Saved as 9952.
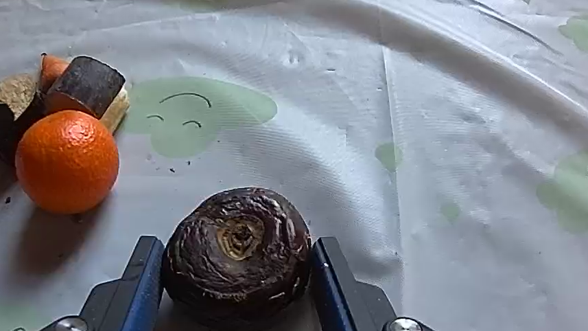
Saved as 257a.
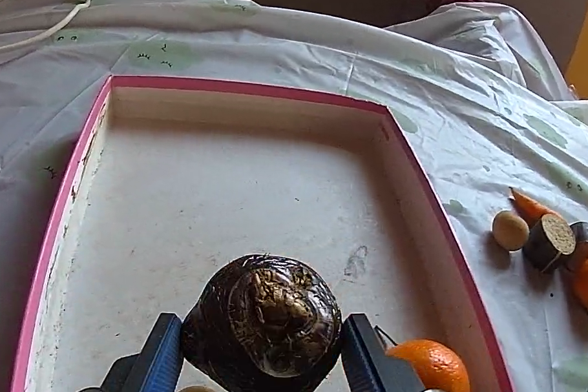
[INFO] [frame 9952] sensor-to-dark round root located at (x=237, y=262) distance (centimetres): 10.9
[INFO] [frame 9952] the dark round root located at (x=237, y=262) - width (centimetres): 4.3
